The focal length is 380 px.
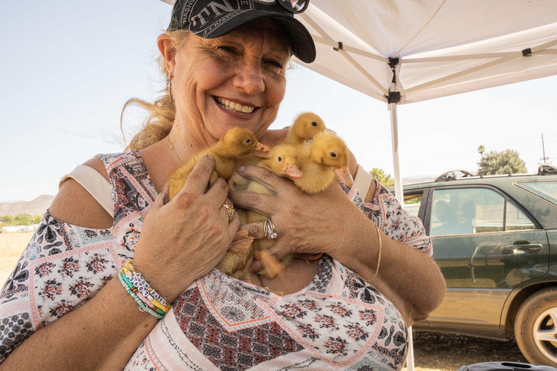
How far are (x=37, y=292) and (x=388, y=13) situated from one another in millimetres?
3563

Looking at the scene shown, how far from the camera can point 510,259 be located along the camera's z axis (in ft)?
18.6

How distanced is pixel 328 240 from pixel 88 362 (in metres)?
1.09

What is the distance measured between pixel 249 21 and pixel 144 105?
1.40m

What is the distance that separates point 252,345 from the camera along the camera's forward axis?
1.44 metres

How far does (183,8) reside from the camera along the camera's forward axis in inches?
72.0

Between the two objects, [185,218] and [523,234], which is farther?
[523,234]

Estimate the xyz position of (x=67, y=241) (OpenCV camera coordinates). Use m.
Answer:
(-0.86, 0.23, 1.56)

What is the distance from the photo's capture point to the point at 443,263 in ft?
19.6

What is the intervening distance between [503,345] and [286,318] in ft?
25.8

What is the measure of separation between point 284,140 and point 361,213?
0.76m

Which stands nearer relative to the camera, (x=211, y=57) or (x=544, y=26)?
(x=211, y=57)

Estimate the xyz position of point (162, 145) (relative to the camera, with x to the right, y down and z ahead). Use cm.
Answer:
(-66, -23, 217)

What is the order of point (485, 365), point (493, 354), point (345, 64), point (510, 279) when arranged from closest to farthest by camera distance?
1. point (485, 365)
2. point (345, 64)
3. point (510, 279)
4. point (493, 354)

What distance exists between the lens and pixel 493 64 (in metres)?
4.28

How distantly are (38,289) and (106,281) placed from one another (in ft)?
0.78

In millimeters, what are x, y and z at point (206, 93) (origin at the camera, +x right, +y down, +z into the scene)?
(-358, -461, 1900)

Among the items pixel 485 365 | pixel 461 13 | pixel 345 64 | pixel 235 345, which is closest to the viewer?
pixel 235 345

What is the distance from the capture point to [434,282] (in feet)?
6.86

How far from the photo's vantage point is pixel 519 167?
185ft

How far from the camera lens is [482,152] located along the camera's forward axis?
5947 centimetres

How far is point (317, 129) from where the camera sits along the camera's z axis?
7.33 ft
